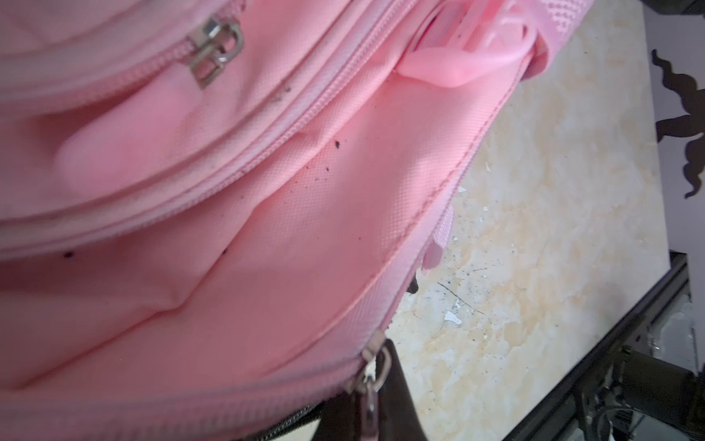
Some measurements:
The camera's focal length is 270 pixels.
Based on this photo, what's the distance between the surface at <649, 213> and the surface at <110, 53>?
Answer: 63.4 cm
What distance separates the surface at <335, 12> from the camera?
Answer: 7.8 cm
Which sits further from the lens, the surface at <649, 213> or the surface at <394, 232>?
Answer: The surface at <649, 213>
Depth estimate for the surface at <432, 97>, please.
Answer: 9.0 cm
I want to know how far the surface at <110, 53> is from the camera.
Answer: 6.4 cm
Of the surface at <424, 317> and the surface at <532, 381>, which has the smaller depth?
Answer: The surface at <424, 317>
